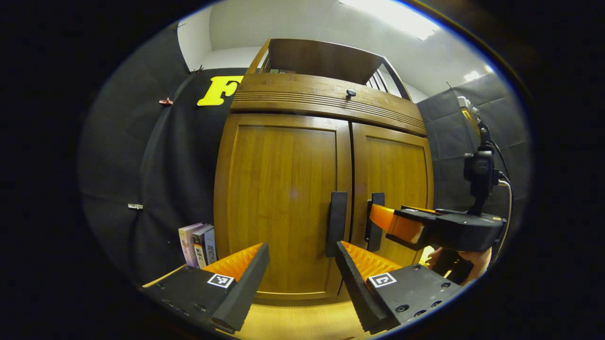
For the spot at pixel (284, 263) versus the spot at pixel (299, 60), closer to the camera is the spot at pixel (284, 263).
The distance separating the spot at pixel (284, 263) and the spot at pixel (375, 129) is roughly 40.3 centimetres.
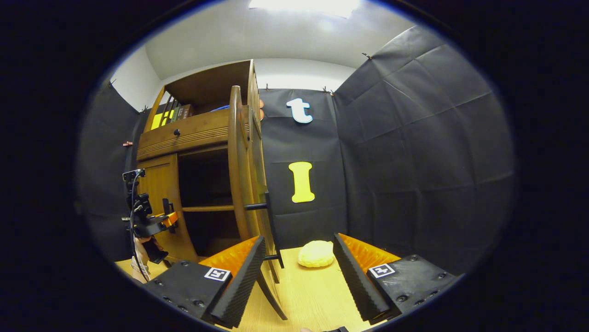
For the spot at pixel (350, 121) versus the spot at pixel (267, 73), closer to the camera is the spot at pixel (350, 121).
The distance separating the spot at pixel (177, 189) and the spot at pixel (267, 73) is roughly 188.4 centimetres.
